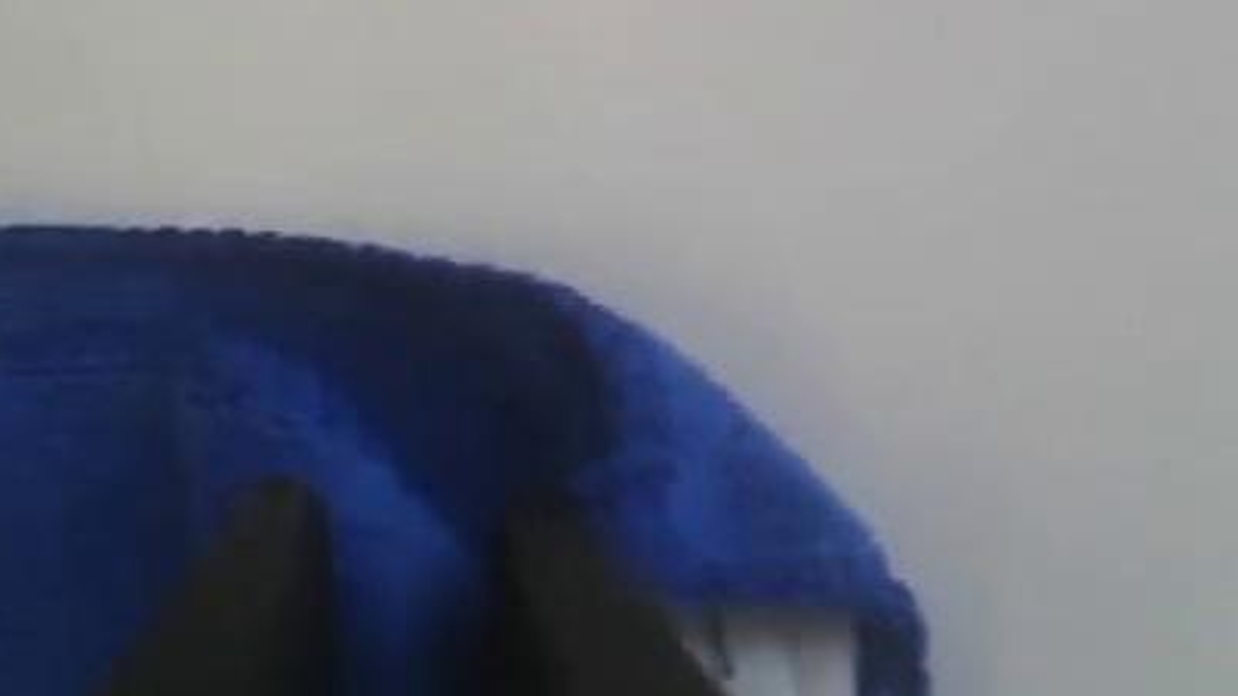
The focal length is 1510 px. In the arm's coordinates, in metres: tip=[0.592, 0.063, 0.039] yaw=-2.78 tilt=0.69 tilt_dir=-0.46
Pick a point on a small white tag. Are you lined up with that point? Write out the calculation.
Small white tag: pixel (792, 694)
Where the gripper would land if it went straight down: (567, 562)
Offset right in the picture ≈ 0.024 m
Offset up in the picture ≈ -0.009 m
Picture right, in the arm's axes = (cos(yaw), sin(yaw)) = (cos(-2.78), sin(-2.78)) = (-0.935, -0.354)
Picture up, in the arm's axes = (-sin(yaw), cos(yaw)) = (0.354, -0.935)
Move = offset right * picture right + offset up * picture up = 0.024 * (-0.935, -0.354) + (-0.009) * (0.354, -0.935) = (-0.026, 0.000) m
Target = tip + move = (0.592, 0.063) + (-0.026, 0.000) = (0.566, 0.063) m
Distance to move = sqrt((-0.026)^2 + 0.000^2) = 0.026 m
Lined up (within 0.02 m)? 0.026 >= 0.02, so no
